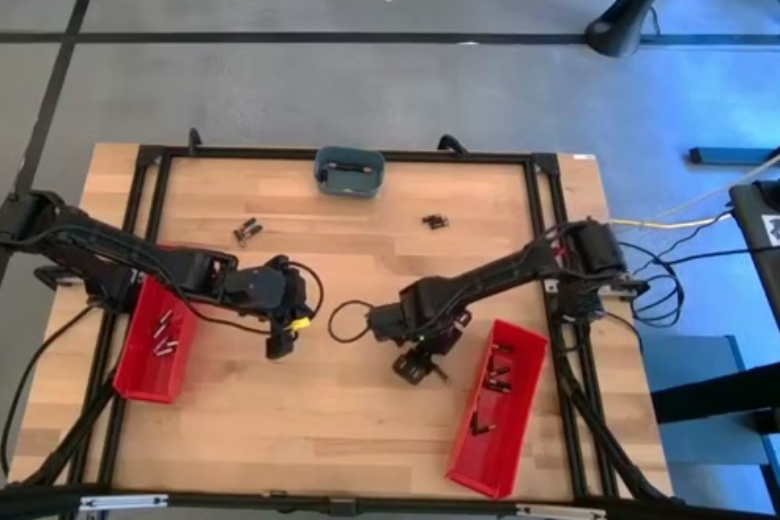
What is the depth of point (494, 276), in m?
0.73
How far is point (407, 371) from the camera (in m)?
0.90
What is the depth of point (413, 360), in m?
0.91
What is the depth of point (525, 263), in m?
0.70
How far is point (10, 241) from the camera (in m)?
0.67
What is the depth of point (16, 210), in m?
0.69
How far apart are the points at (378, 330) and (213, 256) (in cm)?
30.2
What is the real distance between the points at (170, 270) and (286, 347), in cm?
22.0
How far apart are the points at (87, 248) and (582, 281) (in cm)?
68.2
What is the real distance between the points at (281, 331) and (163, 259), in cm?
22.3
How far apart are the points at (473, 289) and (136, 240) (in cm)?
49.7
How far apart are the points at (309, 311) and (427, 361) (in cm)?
23.5
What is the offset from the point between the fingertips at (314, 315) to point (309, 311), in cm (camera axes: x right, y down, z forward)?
-0.8, -1.1, -1.5
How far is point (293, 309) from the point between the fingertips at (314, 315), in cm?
7.4
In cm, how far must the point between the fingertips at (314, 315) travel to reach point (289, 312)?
8.2
